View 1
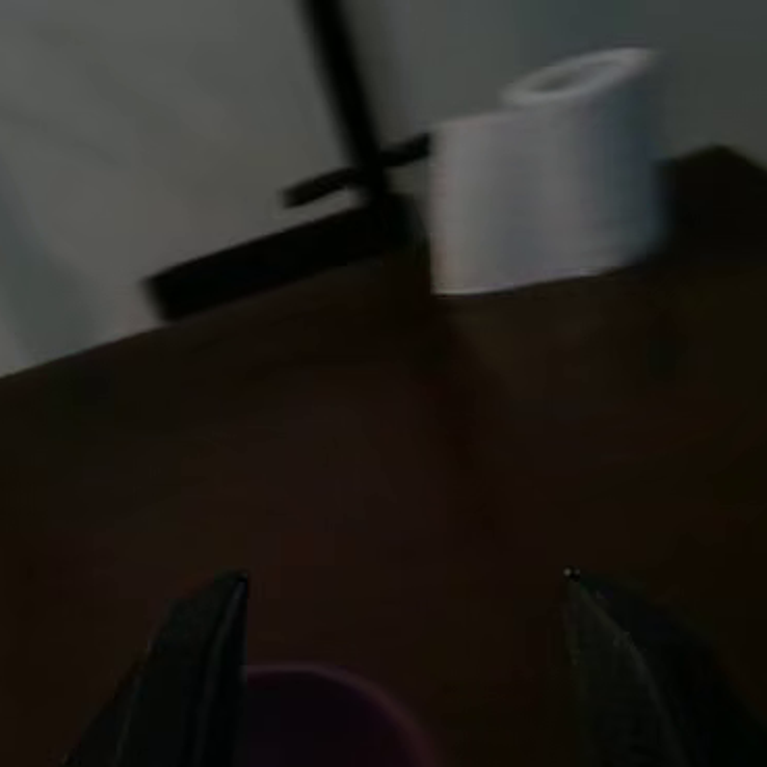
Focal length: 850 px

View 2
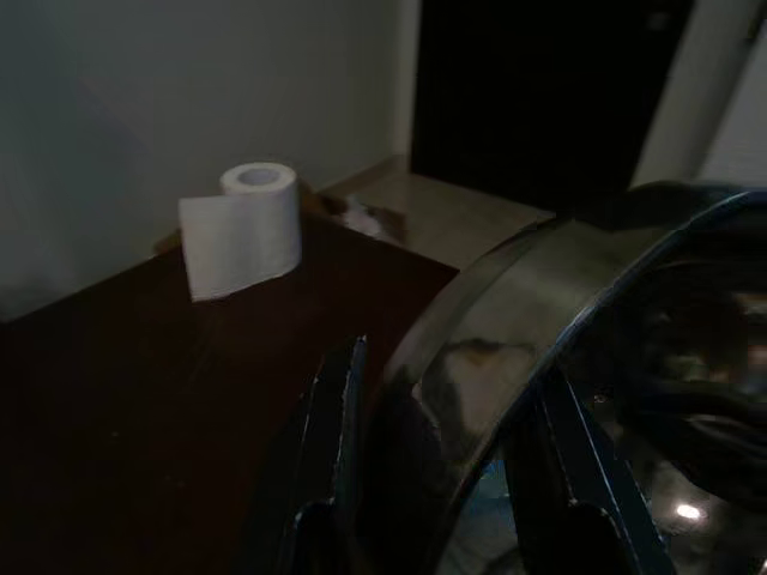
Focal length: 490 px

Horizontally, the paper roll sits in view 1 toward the right.
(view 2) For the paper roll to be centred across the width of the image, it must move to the right.
